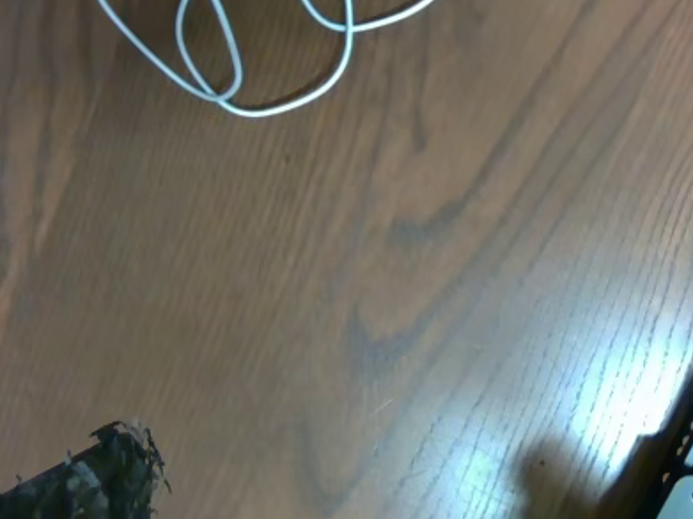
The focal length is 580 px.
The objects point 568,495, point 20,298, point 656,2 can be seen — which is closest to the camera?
point 656,2

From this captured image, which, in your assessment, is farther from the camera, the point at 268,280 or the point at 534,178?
the point at 268,280

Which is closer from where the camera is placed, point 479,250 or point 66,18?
point 479,250

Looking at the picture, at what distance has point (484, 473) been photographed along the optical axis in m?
0.338

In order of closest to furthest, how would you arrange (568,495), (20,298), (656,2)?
(656,2) < (568,495) < (20,298)

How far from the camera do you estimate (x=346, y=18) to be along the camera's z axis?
1.069 ft

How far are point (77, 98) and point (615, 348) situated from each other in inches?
13.56

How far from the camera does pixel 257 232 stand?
1.130ft

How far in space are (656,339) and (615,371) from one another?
0.031 meters

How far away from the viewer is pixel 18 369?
14.63 inches

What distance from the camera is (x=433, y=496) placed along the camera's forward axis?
34.3 cm

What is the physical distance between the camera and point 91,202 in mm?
357

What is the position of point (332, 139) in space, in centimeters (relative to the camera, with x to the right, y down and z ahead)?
(-0.7, -6.8, 33.4)

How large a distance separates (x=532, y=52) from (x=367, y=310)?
6.88 inches

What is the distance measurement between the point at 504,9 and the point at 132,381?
307 millimetres

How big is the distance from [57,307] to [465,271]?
0.243m

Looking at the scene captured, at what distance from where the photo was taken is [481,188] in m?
0.325

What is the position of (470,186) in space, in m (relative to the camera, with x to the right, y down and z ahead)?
(0.072, -0.042, 0.325)

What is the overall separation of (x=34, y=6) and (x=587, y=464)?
16.42 inches

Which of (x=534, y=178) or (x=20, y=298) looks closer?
(x=534, y=178)

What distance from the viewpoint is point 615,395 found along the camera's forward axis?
0.323m

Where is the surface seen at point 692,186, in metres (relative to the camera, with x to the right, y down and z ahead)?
(0.199, -0.042, 0.308)

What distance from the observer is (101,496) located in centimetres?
8.8
